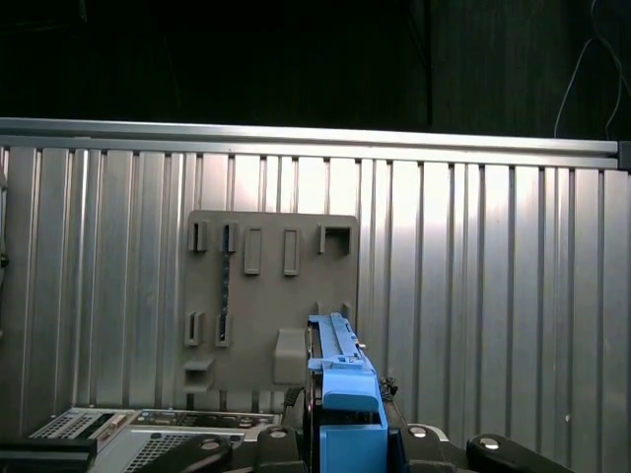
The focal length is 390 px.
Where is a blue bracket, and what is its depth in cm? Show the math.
Location: (351, 448)
Opposite edges: (322, 397), (379, 390)
Size in pixels = sqrt((379 - 322)^2 + (397 - 390)^2) = 57 px
Actual size ≈ 1.8 cm
Depth = focal length * actual size / size in pixels = 390 * 1.8 / 57 = 12.3 cm
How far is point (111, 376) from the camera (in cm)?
47.2
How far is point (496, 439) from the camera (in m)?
0.105
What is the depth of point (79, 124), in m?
0.475
